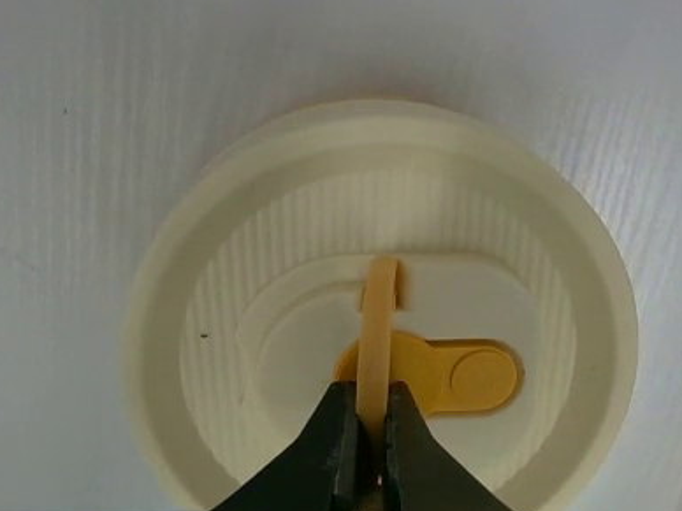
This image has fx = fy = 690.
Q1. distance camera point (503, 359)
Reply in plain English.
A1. Close to 15.3 cm.

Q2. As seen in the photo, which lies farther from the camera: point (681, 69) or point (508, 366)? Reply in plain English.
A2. Point (681, 69), it's more distant.

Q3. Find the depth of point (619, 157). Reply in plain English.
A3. 20.4 cm, roughly.

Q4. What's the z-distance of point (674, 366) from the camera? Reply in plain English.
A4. Looks like 22.5 cm.

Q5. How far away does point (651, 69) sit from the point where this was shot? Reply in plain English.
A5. 19.7 cm, roughly.

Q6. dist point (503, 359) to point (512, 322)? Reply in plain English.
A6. Roughly 0.9 cm in a straight line.

